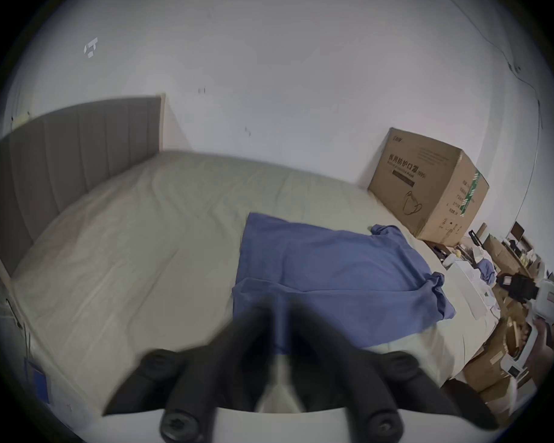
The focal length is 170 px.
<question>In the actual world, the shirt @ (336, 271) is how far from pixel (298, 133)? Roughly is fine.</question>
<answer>about 34 inches</answer>
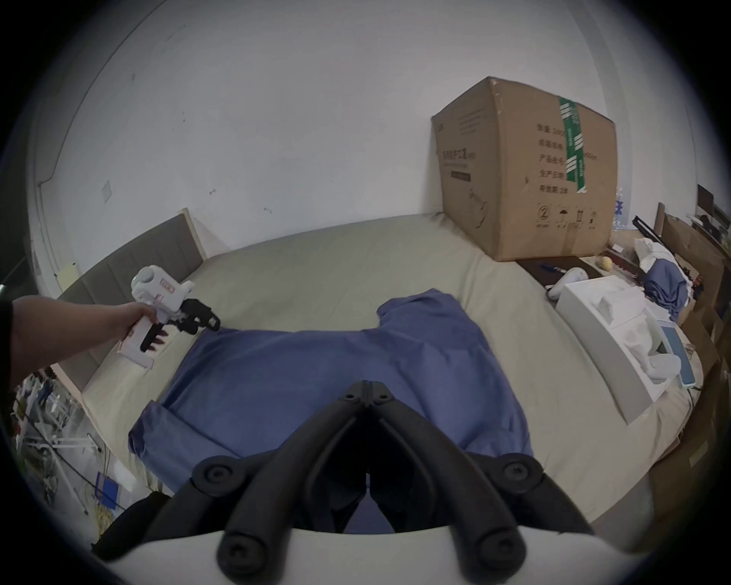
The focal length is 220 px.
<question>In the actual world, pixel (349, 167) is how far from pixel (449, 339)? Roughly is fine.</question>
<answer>about 37 inches</answer>
